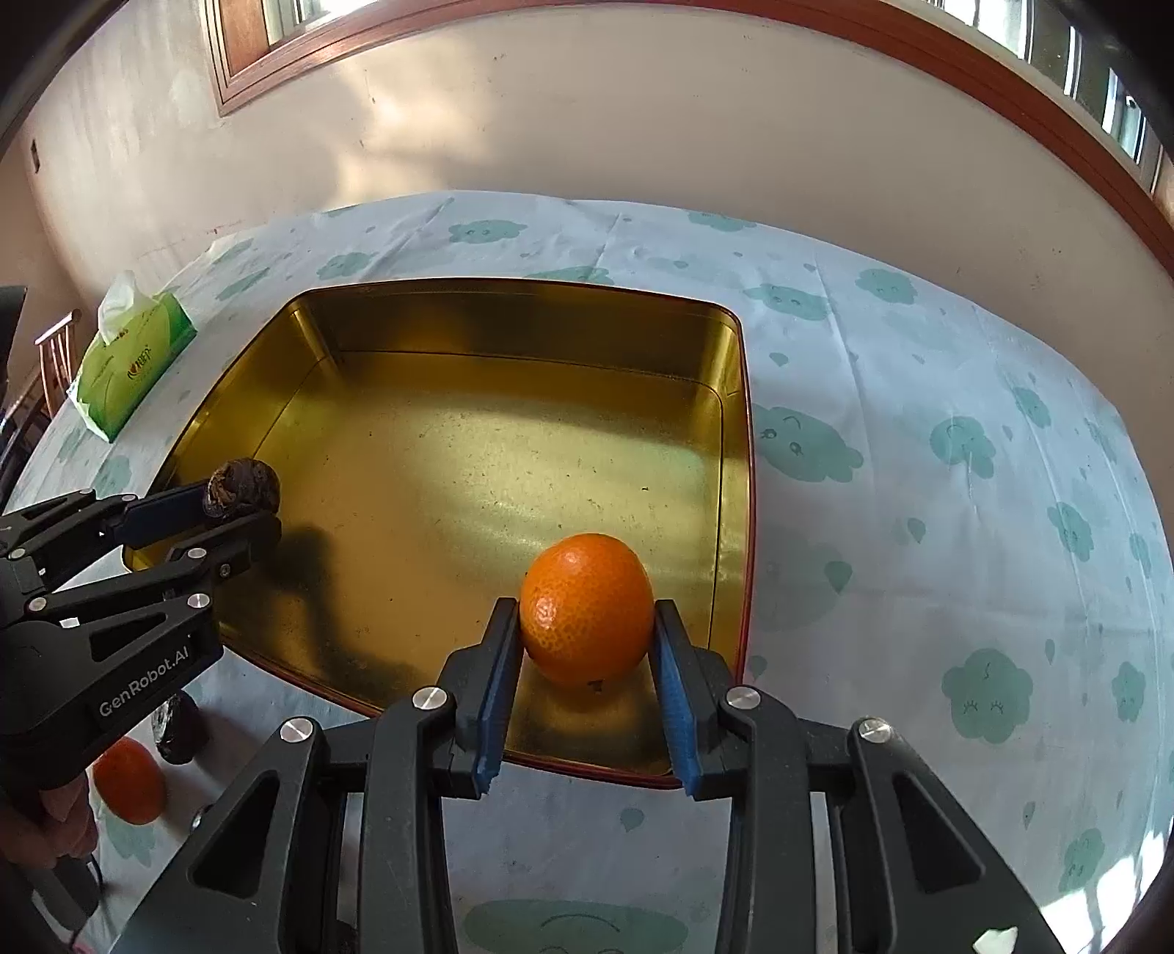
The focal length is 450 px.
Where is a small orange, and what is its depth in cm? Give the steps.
Location: (585, 591)
Opposite edges: (587, 533), (587, 683)
Span in pixels = 683 - 533 = 150 px
True span: about 3.7 cm
Depth = focal length * true span / span in pixels = 450 * 3.7 / 150 = 11.1 cm
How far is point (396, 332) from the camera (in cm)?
21.7
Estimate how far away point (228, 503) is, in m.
0.134
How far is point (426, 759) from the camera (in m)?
0.063
